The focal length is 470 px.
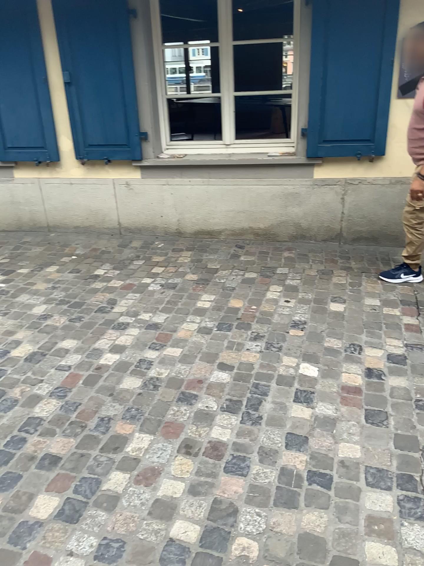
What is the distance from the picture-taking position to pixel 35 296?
125 inches

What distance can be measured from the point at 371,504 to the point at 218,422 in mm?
672

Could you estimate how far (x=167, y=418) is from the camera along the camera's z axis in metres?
2.05

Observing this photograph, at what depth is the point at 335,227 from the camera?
382cm

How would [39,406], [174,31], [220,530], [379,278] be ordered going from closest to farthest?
1. [220,530]
2. [39,406]
3. [379,278]
4. [174,31]

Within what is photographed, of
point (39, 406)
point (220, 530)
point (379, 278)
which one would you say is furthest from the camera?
point (379, 278)

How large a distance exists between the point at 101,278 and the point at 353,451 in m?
2.16

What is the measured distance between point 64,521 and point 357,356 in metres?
1.56

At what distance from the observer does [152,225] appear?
4160 millimetres

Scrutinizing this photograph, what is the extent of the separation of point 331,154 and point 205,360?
79.5 inches

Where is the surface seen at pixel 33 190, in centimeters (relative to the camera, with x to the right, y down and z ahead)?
(-161, -78, 425)

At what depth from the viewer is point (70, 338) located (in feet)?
8.73

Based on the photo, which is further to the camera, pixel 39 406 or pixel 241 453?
pixel 39 406

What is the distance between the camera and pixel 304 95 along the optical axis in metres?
3.44

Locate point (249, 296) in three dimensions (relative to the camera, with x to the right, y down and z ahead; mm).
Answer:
(250, 126, 3053)

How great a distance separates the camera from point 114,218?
4160mm

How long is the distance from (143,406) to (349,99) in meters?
2.61

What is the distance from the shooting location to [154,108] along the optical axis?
3805 millimetres

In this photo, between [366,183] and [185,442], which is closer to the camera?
[185,442]

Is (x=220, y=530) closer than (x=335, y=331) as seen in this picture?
Yes

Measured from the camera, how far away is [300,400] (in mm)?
2115

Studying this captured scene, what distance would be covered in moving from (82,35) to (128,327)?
233cm

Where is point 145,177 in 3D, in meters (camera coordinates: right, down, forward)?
(-0.55, -0.84, 3.95)
